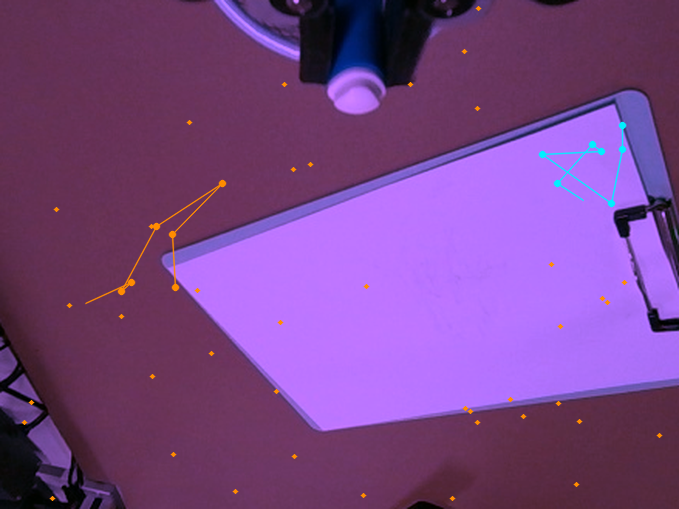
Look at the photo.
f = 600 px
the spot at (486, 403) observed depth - 0.454 m
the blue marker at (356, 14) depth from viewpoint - 0.147 m
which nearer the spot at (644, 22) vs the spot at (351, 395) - the spot at (644, 22)
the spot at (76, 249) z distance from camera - 0.429 m
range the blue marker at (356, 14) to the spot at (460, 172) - 0.184 m
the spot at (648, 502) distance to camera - 0.505 m
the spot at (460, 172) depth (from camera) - 0.320 m
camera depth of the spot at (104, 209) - 0.395 m
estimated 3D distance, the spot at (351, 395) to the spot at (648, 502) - 0.267 m
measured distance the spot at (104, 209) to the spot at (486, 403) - 0.309 m
